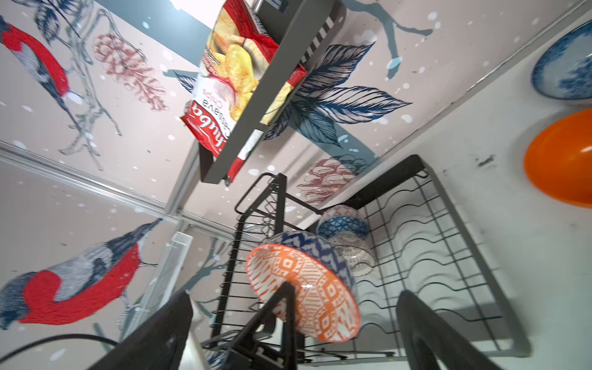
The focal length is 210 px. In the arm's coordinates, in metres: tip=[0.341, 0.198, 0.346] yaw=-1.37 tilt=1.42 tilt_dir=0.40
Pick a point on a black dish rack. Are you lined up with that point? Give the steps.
Black dish rack: pixel (430, 261)
Spot straight below the gripper: below the image
Offset right in the image ≈ -0.038 m
Offset up in the image ≈ 0.144 m
Image right, in the arm's axes = (cos(yaw), sin(yaw)) = (cos(-1.37), sin(-1.37)) = (0.199, -0.980)
Image up, in the arm's axes = (-sin(yaw), cos(yaw)) = (0.980, 0.199)
Move = offset right × image right + offset up × image up = -0.038 × (0.199, -0.980) + 0.144 × (0.980, 0.199) = (0.134, 0.066) m
Goal = tip + move = (0.341, 0.198) + (0.134, 0.066) = (0.475, 0.264) m
Distance to move = √(0.134² + 0.066²) = 0.149 m
Lined up (within 0.02 m)? 0.149 ≥ 0.02, so no
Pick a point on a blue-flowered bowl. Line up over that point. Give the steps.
Blue-flowered bowl: pixel (293, 240)
Spot straight below the gripper: below the image
Offset right in the image ≈ -0.063 m
Offset up in the image ≈ 0.084 m
Image right, in the arm's axes = (cos(yaw), sin(yaw)) = (cos(-1.37), sin(-1.37)) = (0.199, -0.980)
Image up, in the arm's axes = (-sin(yaw), cos(yaw)) = (0.980, 0.199)
Move = offset right × image right + offset up × image up = -0.063 × (0.199, -0.980) + 0.084 × (0.980, 0.199) = (0.070, 0.078) m
Goal = tip + move = (0.341, 0.198) + (0.070, 0.078) = (0.411, 0.276) m
Distance to move = √(0.070² + 0.078²) = 0.105 m
Lined up already (within 0.02 m)? 0.105 ≥ 0.02, so no
